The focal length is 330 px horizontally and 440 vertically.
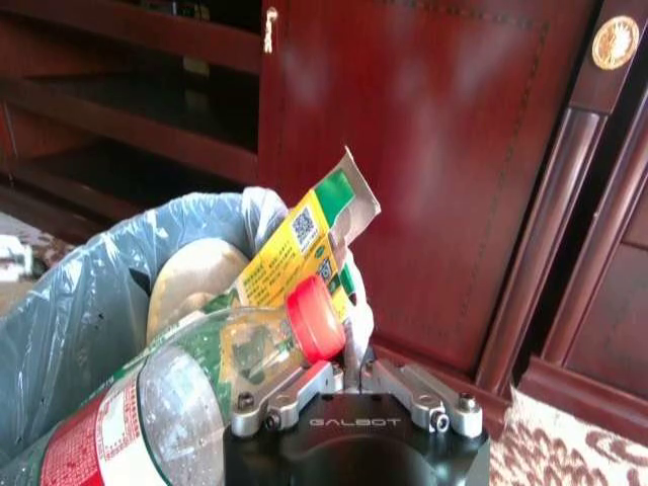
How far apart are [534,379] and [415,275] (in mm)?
324

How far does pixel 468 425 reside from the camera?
0.111 metres

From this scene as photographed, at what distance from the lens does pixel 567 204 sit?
1.480 feet

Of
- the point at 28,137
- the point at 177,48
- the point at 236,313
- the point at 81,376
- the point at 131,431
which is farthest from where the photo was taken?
the point at 28,137

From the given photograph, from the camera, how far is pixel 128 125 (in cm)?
68.1

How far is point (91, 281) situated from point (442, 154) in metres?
0.452

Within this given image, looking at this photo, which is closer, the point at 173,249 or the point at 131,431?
the point at 131,431

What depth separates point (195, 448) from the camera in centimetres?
14.2

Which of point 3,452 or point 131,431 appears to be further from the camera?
point 3,452

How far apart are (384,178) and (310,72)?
0.175 metres

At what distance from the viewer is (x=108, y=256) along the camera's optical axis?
0.772 feet

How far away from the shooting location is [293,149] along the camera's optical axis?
0.576m

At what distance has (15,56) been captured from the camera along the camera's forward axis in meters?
0.803

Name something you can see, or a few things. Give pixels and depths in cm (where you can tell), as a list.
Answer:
- green-yellow wrapper [299, 237]: 21.6 cm
- pale bag liner [91, 305]: 23.0 cm
- clear plastic bottle [203, 385]

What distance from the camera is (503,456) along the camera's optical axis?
55.9cm

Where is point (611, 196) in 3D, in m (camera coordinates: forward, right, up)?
(0.545, 0.472, 0.065)

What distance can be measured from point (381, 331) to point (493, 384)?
20.4 centimetres

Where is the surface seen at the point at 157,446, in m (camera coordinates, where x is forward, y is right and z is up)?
(0.138, -0.072, -0.062)
